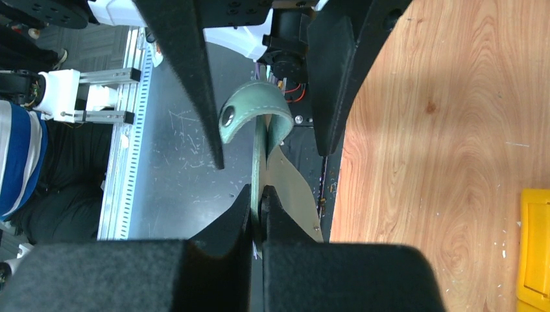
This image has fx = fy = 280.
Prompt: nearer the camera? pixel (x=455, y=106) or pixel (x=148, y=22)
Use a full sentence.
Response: Weighing pixel (x=455, y=106) against pixel (x=148, y=22) for camera distance, the nearer is pixel (x=148, y=22).

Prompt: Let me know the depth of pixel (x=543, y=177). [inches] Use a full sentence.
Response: The scene depth at pixel (x=543, y=177) is 12.5 inches.

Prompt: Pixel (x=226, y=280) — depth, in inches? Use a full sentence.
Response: The depth of pixel (x=226, y=280) is 2.0 inches.

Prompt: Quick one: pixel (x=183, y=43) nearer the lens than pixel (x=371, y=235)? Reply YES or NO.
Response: YES

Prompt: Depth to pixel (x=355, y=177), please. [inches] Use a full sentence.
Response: From the lens, pixel (x=355, y=177) is about 16.6 inches away.

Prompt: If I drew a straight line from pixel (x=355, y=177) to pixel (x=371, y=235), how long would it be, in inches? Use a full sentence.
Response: Measured point to point, pixel (x=355, y=177) and pixel (x=371, y=235) are 3.4 inches apart.

